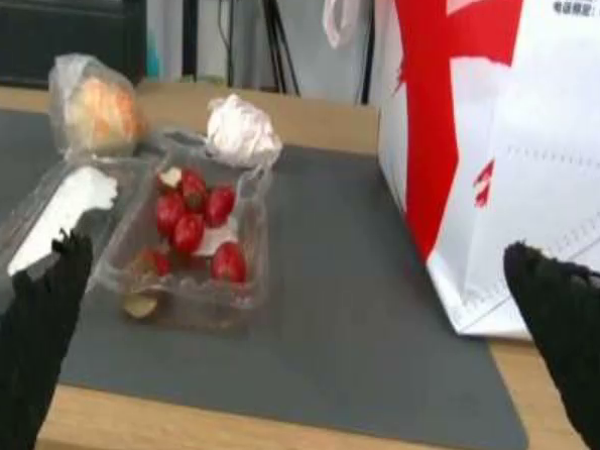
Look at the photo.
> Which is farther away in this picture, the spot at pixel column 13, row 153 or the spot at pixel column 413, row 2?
The spot at pixel column 13, row 153.
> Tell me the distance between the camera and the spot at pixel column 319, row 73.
Around 305.3cm.
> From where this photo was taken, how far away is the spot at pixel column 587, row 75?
Around 30.2cm.
